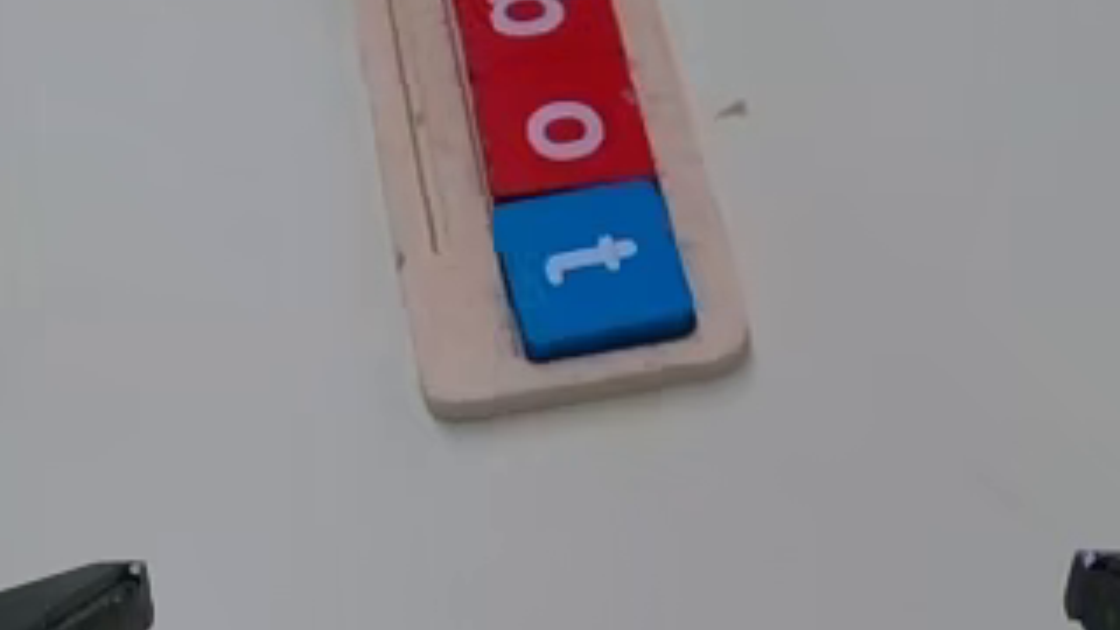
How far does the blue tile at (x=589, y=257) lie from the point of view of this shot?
From the viewpoint of this photo, the blue tile at (x=589, y=257) is 0.245 meters away.
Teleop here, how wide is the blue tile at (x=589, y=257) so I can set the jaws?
In reality, the blue tile at (x=589, y=257) is 0.030 meters wide.
